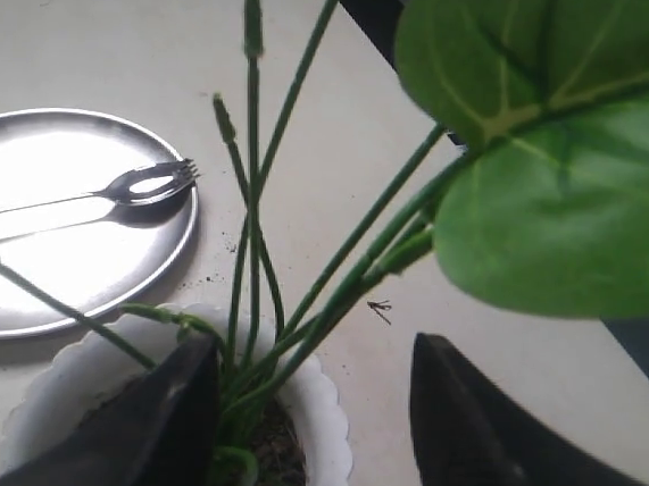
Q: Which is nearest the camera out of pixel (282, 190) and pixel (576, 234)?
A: pixel (576, 234)
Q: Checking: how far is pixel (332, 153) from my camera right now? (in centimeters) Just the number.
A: 50.1
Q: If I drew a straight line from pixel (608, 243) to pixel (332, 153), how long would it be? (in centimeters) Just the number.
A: 42.7
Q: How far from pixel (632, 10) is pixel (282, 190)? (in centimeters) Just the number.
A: 37.5
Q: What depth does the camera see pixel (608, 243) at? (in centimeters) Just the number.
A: 8.3
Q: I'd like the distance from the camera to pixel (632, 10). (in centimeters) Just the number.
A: 9.7
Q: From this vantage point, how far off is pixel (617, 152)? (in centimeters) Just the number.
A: 9.0
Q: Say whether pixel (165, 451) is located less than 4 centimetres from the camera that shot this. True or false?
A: false
